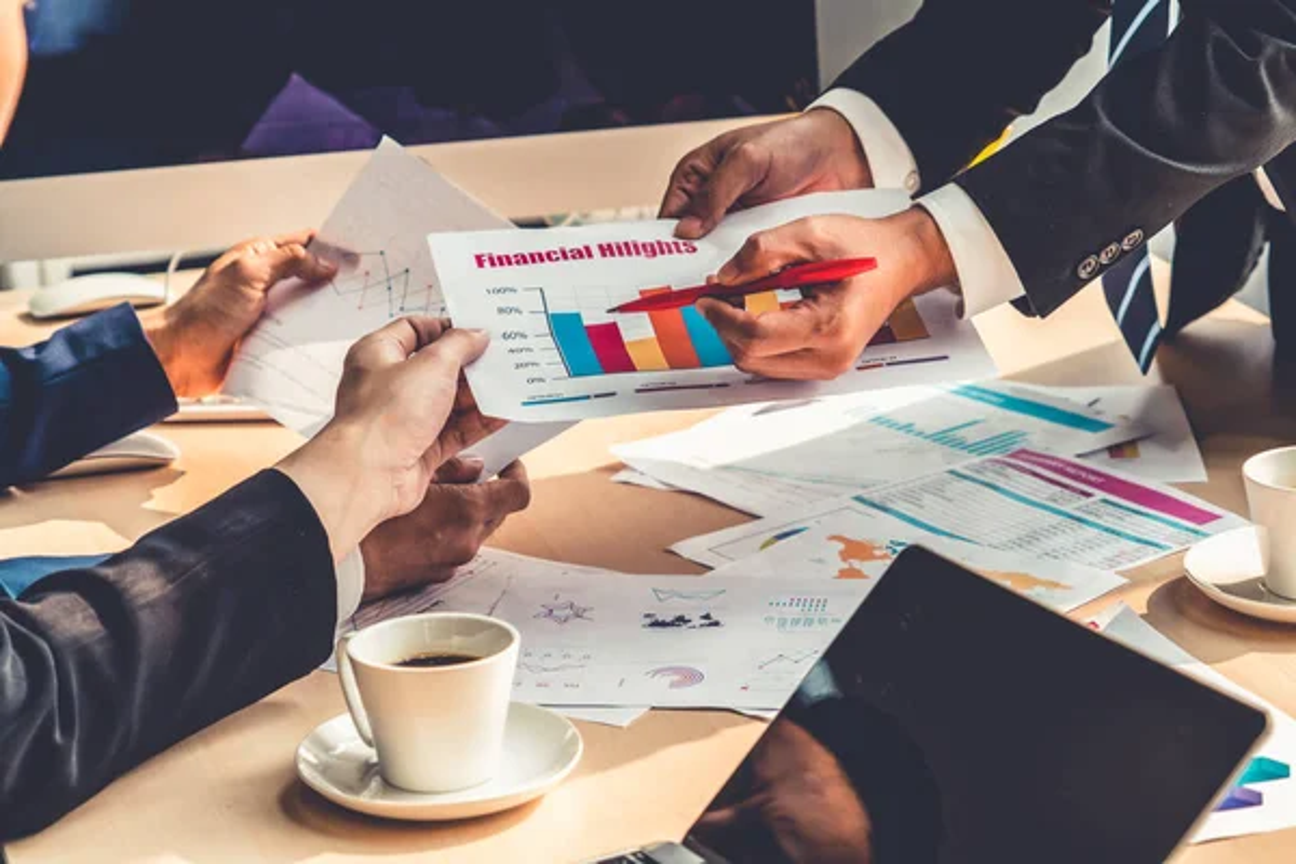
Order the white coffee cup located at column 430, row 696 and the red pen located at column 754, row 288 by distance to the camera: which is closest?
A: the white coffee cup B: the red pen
A
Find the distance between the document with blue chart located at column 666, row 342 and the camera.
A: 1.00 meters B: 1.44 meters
B
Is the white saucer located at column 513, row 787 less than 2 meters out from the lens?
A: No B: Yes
B
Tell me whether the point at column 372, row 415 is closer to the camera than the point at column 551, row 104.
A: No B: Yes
B
